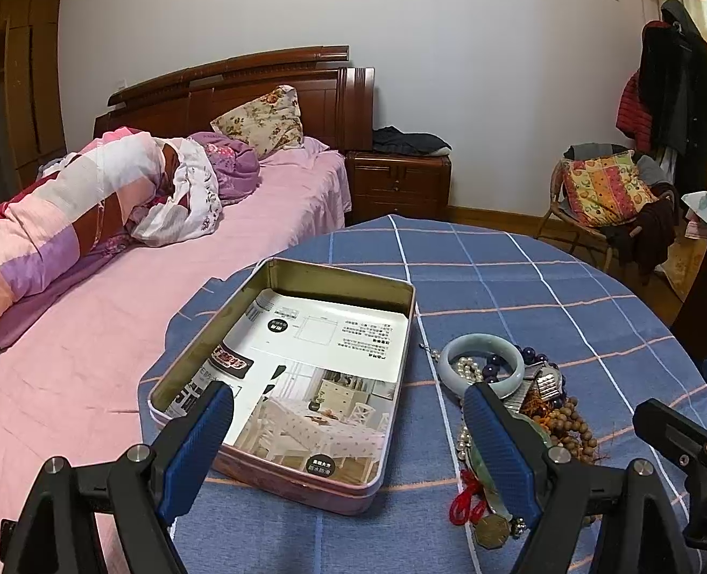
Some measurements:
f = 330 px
[request] how far is pixel (557,113) from pixel (497,248) in real life
Answer in meters. Format: JSON
[reply] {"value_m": 1.94}
[request] depth from camera for pixel (557,113)
Answer in meters. Format: JSON
[reply] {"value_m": 1.63}
[request] What depth does the camera see pixel (468,474) at, in meters? Format: JSON
[reply] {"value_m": 0.19}
[request] From the camera's point of view, which is nearer: pixel (497,248) or pixel (345,179)? Format: JSON
[reply] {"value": "pixel (497,248)"}
[request] depth of pixel (611,159)
Answer in meters. Format: JSON
[reply] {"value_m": 1.13}
[request] How much distance lies between pixel (468,474) and pixel (345,179), point to point, in meters? Format: JSON
[reply] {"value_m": 1.54}
[request] What depth would a depth sensor at the camera report for pixel (363,35), in meters? Format: JSON
[reply] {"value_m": 1.54}
